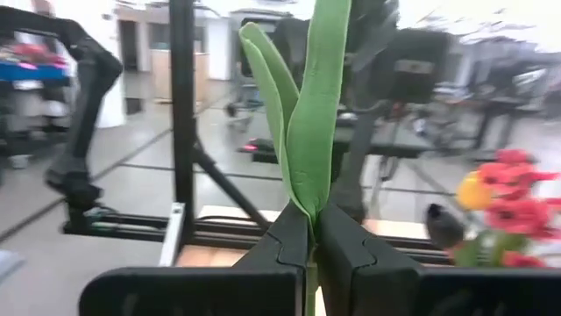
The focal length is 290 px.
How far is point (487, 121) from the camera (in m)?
4.11
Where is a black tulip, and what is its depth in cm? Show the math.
Position in the image: (444, 227)
Endpoints: (430, 238), (453, 216)
Span in the image = sqrt((453 - 430)**2 + (238 - 216)**2) = 32 px
Physical span ~ 3.1 cm
Distance from the camera = focal length * physical span / span in the image = 290 * 3.1 / 32 = 28.1 cm
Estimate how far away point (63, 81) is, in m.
2.95
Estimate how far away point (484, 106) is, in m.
4.07
